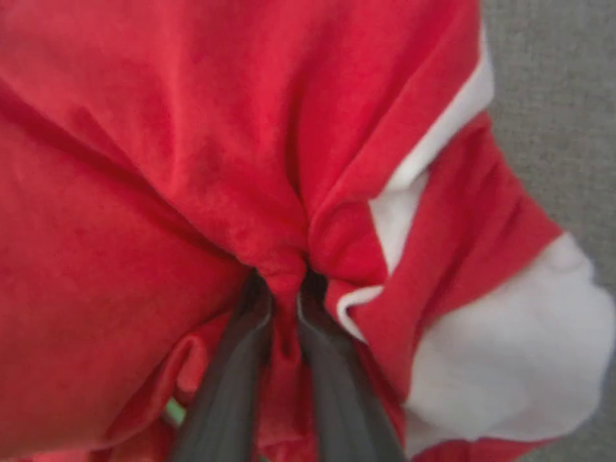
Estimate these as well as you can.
[request] distance from camera to the spot at (532, 172)? No need to be exact.
[reply] 0.09 metres
[request] Distance of the spot at (563, 209) from the lens? No need to be exact.
[reply] 0.09 metres
[request] Depth reading at the spot at (505, 144)? No need to be exact.
[reply] 0.10 metres
[request] What's the z-distance of the spot at (518, 110) from the camera? No need to be exact.
[reply] 0.10 metres
[request] What's the range from the camera to the spot at (516, 72)? No need to be exact.
[reply] 0.10 metres
